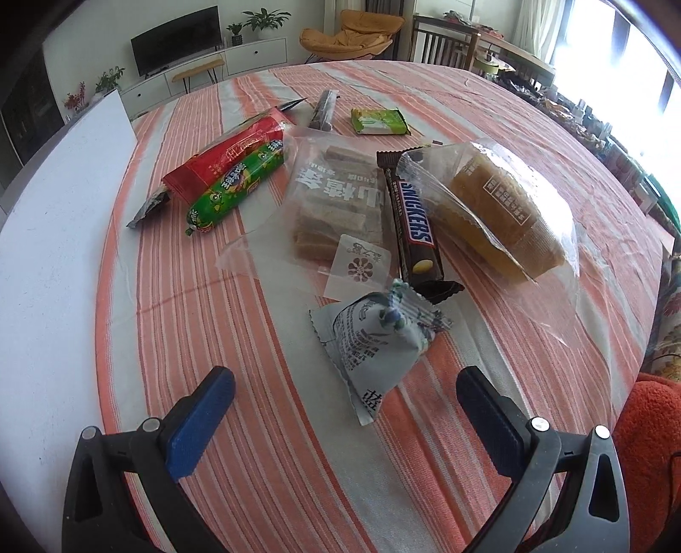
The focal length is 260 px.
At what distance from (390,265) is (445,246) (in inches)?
1.94

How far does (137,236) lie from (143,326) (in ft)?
0.276

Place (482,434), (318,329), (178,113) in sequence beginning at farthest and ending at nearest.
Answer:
(178,113) → (318,329) → (482,434)

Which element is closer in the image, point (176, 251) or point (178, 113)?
point (176, 251)

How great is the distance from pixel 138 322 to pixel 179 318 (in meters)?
0.033

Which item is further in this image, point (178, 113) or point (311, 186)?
point (178, 113)

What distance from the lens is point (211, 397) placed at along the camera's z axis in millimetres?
86

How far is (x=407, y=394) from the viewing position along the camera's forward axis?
11.2 cm

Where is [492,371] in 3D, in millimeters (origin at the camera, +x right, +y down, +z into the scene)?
(78, 42, 117)

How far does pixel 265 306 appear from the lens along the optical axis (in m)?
0.132

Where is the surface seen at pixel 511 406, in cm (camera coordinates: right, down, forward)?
(5.9, 4.1, 7.3)

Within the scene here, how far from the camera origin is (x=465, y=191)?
0.323 feet

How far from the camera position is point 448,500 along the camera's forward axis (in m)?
0.086

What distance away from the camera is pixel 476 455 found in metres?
0.097

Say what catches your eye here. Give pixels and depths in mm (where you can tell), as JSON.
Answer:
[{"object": "red sachet", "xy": [226, 158], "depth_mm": 161}, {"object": "dark slim stick pack", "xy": [324, 111], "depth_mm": 219}, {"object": "green sausage stick", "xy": [234, 187], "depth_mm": 151}, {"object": "desk", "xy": [490, 106], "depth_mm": 322}, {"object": "green packet", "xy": [379, 121], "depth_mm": 218}, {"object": "white open box", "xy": [55, 213]}]

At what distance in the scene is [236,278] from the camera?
13.9 cm

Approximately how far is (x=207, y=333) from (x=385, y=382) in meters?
0.092

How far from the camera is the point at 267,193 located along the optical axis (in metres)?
0.174
